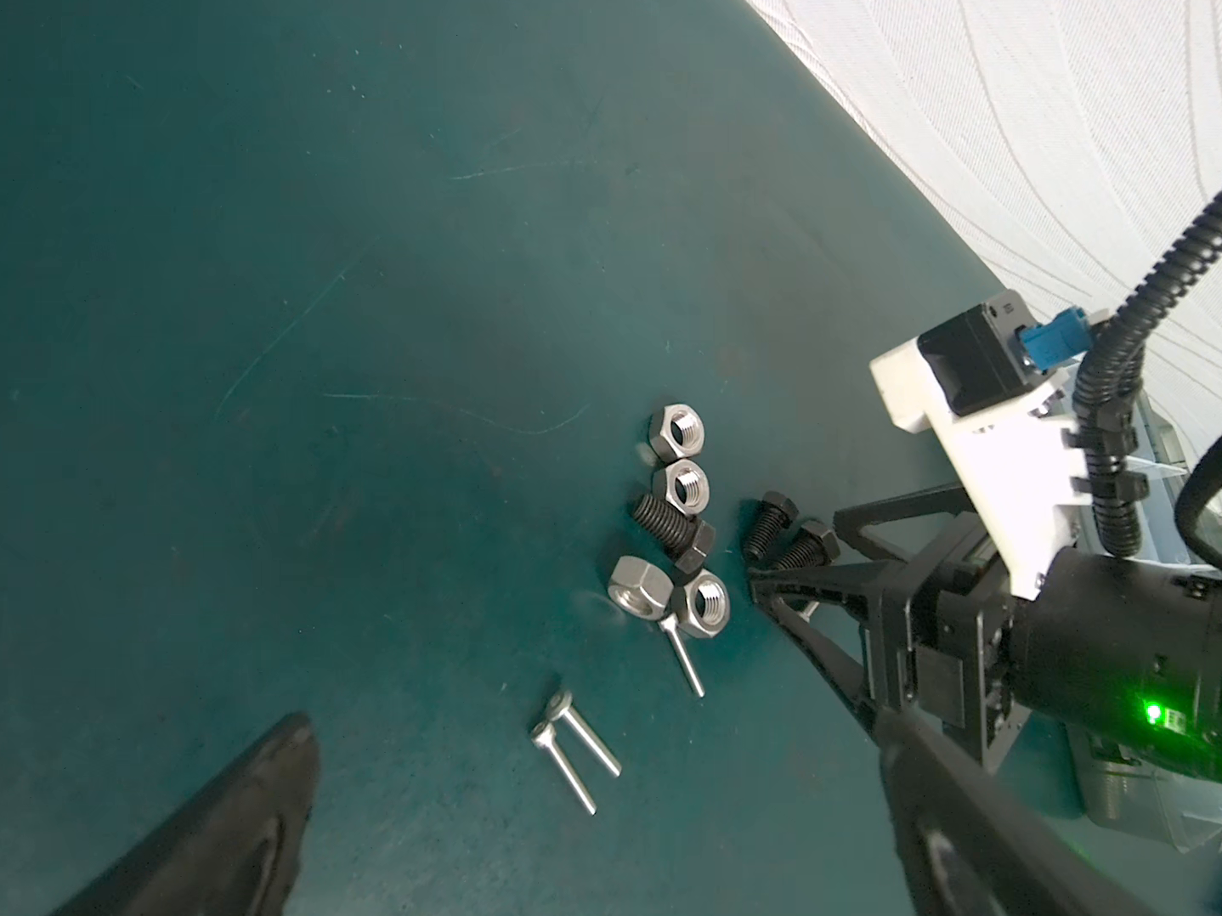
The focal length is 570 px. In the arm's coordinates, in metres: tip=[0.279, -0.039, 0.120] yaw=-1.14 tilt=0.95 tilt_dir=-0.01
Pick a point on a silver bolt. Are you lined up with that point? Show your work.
Silver bolt: at (546, 729)
Going straight down, the gripper lands at: (409, 712)
Offset right in the image ≈ 0.048 m
Offset up in the image ≈ -0.006 m
Image right, in the arm's axes = (cos(yaw), sin(yaw)) = (cos(-1.14), sin(-1.14)) = (0.418, -0.909)
Image up, in the arm's axes = (-sin(yaw), cos(yaw)) = (0.909, 0.418)
Move = offset right * image right + offset up * image up = 0.048 * (0.418, -0.909) + (-0.006) * (0.909, 0.418) = (0.015, -0.046) m
Goal = tip + move = (0.279, -0.039) + (0.015, -0.046) = (0.294, -0.085) m
Distance to move = sqrt(0.015^2 + (-0.046)^2) = 0.048 m
Lined up (within 0.02 m)? 0.048 >= 0.02, so no
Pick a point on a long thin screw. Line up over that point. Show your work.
Long thin screw: at (670, 623)
Going straight down, the gripper lands at: (409, 712)
Offset right in the image ≈ 0.104 m
Offset up in the image ≈ 0.028 m
Image right, in the arm's axes = (cos(yaw), sin(yaw)) = (cos(-1.14), sin(-1.14)) = (0.418, -0.909)
Image up, in the arm's axes = (-sin(yaw), cos(yaw)) = (0.909, 0.418)
Move = offset right * image right + offset up * image up = 0.104 * (0.418, -0.909) + 0.028 * (0.909, 0.418) = (0.069, -0.083) m
Goal = tip + move = (0.279, -0.039) + (0.069, -0.083) = (0.348, -0.122) m
Distance to move = sqrt(0.069^2 + (-0.083)^2) = 0.108 m
Lined up before the move (within 0.02 m)? 0.108 >= 0.02, so no
